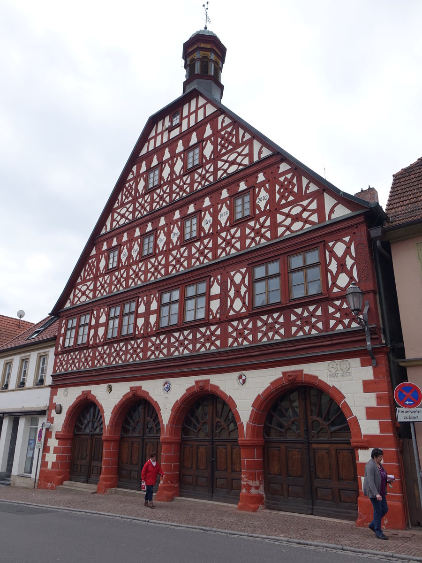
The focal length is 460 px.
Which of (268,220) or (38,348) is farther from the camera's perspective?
(38,348)

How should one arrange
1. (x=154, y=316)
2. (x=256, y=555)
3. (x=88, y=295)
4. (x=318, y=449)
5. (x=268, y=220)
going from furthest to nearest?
(x=88, y=295) → (x=154, y=316) → (x=268, y=220) → (x=318, y=449) → (x=256, y=555)

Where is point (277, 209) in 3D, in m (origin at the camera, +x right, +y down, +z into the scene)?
(1.98, -2.16, 13.84)

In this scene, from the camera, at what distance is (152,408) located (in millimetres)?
16188

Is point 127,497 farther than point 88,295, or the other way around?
point 88,295

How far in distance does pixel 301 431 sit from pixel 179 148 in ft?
38.3

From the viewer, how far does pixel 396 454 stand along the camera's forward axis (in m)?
9.95

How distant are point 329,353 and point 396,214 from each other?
157 inches

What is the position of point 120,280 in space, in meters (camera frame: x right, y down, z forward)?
(-3.63, -0.05, 18.67)

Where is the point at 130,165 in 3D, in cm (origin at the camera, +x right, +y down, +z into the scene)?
(-351, -505, 2025)

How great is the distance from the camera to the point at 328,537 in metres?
8.79

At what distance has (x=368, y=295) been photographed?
11.2 m

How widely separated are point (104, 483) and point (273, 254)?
9.98 metres

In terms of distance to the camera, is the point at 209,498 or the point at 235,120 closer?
the point at 209,498

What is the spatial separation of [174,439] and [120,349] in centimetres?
439

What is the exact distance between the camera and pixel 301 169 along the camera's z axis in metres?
13.6

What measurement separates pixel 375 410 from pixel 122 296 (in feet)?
35.7

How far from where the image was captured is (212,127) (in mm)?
17125

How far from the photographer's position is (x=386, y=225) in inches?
462

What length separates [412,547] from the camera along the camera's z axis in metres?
8.04

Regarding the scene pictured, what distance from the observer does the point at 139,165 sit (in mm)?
19922

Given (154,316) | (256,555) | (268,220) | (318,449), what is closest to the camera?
(256,555)

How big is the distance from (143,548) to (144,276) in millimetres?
10872
